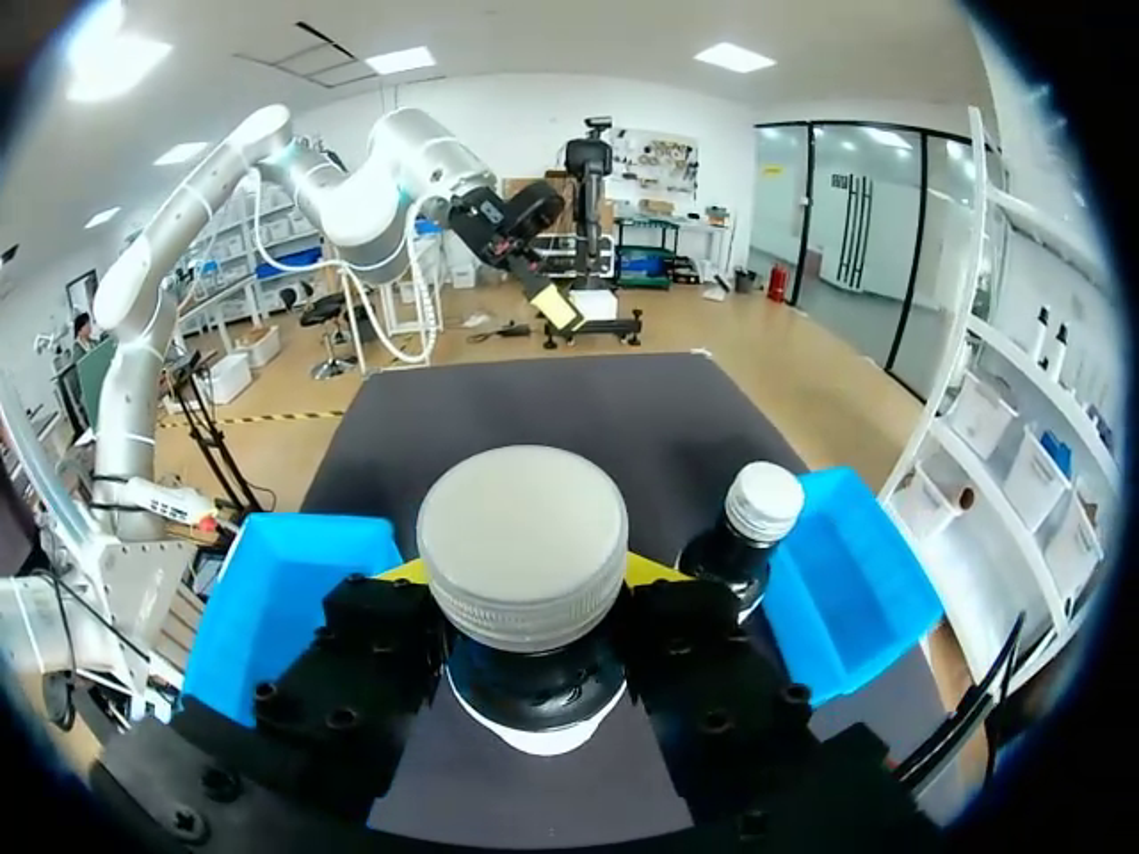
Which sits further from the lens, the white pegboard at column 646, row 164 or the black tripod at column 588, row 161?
That would be the white pegboard.
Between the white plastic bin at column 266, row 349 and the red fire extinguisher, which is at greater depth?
The red fire extinguisher, by depth.
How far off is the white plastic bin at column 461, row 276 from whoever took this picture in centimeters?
Roughly 375.3 centimeters.
